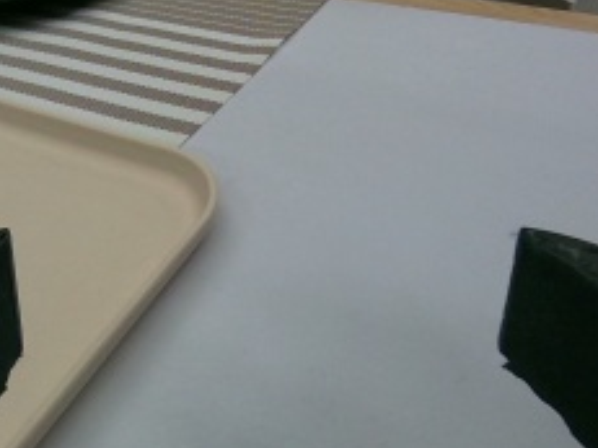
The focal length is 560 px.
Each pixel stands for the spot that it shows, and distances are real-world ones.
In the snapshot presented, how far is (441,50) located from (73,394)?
0.279 meters

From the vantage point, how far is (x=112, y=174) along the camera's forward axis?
8.77 inches

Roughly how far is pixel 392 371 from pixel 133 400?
74 millimetres

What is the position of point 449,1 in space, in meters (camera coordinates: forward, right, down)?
(0.443, 0.111, -0.168)

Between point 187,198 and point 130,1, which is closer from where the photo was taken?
point 187,198

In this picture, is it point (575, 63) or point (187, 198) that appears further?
point (575, 63)

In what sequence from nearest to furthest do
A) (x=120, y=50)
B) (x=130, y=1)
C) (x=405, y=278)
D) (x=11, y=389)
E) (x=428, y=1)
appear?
(x=11, y=389) < (x=405, y=278) < (x=120, y=50) < (x=130, y=1) < (x=428, y=1)

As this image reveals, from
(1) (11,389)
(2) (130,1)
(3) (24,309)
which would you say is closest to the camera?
(1) (11,389)

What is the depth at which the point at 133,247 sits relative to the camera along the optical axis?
0.634ft

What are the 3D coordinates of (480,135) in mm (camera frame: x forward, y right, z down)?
(268, 80, -40)

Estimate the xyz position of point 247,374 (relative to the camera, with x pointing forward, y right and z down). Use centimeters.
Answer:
(16.2, -1.5, 4.3)

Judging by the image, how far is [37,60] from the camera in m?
0.303

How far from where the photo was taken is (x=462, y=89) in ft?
0.987

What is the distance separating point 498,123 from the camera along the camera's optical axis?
0.278 m

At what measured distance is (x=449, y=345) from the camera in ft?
0.580

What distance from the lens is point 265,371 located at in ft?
0.534

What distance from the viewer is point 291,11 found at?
1.217 feet

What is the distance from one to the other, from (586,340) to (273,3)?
1.127 feet

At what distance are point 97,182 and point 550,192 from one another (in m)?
0.181

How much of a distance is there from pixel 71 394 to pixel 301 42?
0.253m

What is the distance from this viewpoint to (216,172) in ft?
0.767

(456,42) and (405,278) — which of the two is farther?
(456,42)

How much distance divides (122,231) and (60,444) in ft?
0.266
